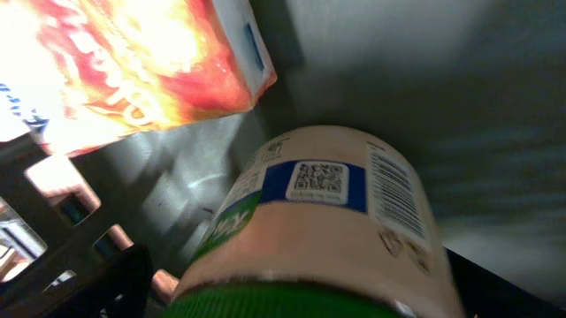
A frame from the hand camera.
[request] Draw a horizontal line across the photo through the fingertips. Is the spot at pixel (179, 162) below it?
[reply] No.
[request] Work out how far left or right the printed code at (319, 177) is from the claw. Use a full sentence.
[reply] The sideways correction needed to align the end effector with the printed code at (319, 177) is 1.0cm right.
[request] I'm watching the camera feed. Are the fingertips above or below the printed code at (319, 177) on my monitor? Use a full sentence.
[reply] In the picture, the fingertips are below the printed code at (319, 177).
